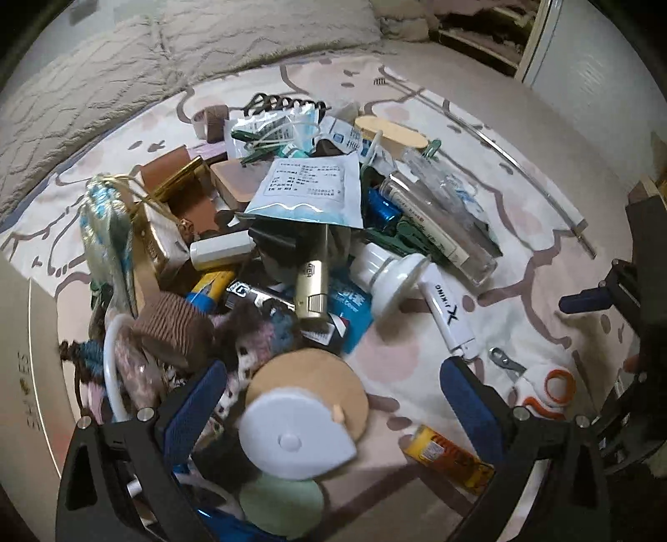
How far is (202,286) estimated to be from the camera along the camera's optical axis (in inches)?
5.34

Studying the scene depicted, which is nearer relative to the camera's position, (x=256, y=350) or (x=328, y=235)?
(x=256, y=350)

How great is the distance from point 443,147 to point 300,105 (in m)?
0.167

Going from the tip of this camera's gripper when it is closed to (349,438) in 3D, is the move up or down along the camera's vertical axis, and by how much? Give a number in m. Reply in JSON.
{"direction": "down", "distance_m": 0.036}

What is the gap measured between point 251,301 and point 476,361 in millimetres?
140

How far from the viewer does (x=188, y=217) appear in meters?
0.145

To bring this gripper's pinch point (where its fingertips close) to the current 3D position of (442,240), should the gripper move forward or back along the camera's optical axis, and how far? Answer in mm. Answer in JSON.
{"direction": "forward", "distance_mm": 26}

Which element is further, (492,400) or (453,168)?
(453,168)

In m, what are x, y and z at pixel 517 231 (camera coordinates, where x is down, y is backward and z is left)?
(-0.050, -0.190, -0.177)

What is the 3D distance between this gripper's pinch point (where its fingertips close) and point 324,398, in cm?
2.6

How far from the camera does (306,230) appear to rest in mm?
131

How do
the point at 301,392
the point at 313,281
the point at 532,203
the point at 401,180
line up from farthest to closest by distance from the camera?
the point at 532,203 > the point at 401,180 > the point at 313,281 > the point at 301,392

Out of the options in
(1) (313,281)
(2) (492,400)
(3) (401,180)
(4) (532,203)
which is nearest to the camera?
(2) (492,400)

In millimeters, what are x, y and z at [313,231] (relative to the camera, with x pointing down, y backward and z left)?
(-29, -137, 9)

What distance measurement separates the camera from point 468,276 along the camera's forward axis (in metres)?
0.156

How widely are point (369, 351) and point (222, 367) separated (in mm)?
83

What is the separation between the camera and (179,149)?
15.1cm

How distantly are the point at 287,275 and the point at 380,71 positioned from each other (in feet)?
1.489

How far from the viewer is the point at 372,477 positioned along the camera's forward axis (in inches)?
4.35

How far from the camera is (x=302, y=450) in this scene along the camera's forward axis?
9.8 cm

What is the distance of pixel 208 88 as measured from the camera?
0.258 m

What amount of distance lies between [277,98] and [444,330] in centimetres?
27.3

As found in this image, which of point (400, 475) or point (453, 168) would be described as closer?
point (400, 475)

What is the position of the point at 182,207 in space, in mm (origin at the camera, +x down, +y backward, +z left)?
(-52, -146, 99)

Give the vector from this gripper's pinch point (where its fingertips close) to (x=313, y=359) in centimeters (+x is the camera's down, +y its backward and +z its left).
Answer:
(0.1, 1.4, 0.7)

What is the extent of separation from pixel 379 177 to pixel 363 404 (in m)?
0.154

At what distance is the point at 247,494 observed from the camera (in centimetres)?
9.7
